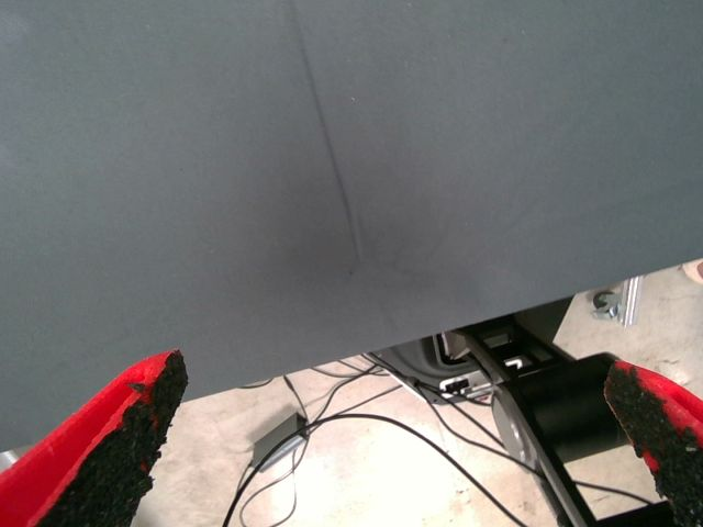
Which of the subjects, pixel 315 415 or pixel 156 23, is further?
pixel 315 415

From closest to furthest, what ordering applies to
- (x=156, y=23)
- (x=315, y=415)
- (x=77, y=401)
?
(x=156, y=23), (x=77, y=401), (x=315, y=415)

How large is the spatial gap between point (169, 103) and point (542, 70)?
0.691ft

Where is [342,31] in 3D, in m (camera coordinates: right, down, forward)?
(-0.009, -0.125, 0.224)

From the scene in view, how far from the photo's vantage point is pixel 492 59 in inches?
9.51

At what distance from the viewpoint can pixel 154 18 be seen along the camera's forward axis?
21.0cm

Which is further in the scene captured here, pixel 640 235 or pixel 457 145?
pixel 640 235

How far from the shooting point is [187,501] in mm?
1795

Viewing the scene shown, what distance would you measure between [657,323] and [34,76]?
1.961 m

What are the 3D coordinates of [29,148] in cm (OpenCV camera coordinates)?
(-17.6, -6.4, 22.7)

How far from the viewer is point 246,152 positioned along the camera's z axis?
0.798ft

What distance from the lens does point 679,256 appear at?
1.038 ft

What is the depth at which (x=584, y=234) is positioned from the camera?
29.8 cm

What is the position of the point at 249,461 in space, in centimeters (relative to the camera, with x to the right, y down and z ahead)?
(-44.4, 78.5, 173.9)

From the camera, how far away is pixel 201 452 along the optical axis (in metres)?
1.685

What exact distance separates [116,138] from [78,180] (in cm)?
3.3

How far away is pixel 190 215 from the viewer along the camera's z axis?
0.833 ft

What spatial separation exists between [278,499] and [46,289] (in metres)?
1.904

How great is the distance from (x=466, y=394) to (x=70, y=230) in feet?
3.495

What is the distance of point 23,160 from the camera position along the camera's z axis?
229mm

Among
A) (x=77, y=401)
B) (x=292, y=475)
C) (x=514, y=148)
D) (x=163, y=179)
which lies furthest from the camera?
(x=292, y=475)

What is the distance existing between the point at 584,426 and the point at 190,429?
1.476 meters

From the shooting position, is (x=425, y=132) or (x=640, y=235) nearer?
(x=425, y=132)
